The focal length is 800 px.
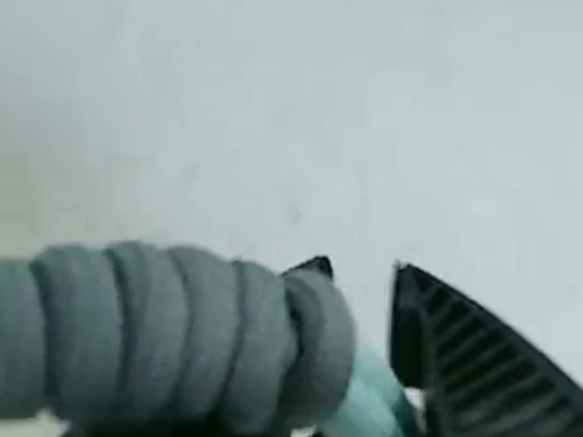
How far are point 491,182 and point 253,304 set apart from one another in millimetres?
236

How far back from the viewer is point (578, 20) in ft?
1.168

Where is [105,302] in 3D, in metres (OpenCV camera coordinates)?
(-0.020, 0.009, 0.092)

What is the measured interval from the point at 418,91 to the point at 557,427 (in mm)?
243

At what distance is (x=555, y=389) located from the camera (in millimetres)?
98

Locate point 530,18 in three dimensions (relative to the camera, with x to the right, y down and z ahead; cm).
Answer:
(10.8, -9.0, 34.9)

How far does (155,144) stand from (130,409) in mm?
201

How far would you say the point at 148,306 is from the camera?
93mm

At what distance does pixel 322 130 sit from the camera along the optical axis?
0.305m

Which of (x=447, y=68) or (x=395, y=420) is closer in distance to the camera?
(x=395, y=420)

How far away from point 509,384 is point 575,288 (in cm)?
22.9

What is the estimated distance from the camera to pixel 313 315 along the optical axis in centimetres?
10.1

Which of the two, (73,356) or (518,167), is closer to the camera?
(73,356)

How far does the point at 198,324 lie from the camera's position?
94 millimetres

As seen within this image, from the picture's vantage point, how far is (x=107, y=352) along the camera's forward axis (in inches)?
3.58

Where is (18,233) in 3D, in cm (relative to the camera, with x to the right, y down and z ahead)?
(-8.5, 0.4, 26.7)

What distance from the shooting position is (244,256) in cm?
28.3

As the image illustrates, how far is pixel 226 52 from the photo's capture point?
0.305 meters

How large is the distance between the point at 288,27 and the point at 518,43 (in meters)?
0.105
